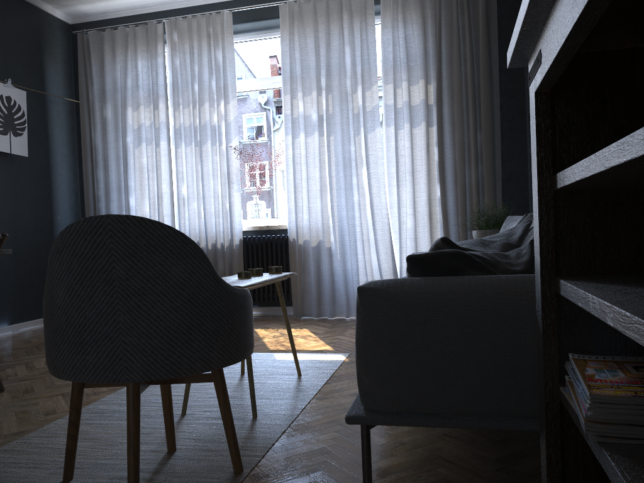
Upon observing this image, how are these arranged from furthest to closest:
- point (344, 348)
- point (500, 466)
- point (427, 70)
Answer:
point (427, 70), point (344, 348), point (500, 466)

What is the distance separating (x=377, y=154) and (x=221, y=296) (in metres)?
3.33

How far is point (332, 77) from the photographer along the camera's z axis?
4.81m

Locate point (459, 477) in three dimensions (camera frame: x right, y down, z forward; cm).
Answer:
(41, 67, 165)

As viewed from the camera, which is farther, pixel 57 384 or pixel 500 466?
pixel 57 384

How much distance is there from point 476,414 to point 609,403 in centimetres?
60

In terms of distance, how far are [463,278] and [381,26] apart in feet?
12.3

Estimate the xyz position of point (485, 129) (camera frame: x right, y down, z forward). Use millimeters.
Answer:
(1318, -974, 4504)

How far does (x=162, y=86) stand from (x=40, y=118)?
1151 mm

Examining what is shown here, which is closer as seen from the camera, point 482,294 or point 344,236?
point 482,294

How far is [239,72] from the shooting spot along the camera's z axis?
5.42 meters

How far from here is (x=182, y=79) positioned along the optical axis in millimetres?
5100

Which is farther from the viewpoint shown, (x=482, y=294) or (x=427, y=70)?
(x=427, y=70)

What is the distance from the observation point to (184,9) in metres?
5.30

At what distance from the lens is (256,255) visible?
16.8 ft

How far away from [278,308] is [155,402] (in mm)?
2676

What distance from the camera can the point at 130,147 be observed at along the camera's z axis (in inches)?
210

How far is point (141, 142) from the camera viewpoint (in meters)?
5.30

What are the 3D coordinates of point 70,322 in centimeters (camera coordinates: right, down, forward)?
(-69, 20, 153)

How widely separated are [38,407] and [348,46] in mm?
3650

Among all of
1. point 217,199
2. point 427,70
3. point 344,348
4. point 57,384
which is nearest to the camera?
point 57,384

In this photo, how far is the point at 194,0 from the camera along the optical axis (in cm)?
526

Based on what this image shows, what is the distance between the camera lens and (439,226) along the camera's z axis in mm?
4618
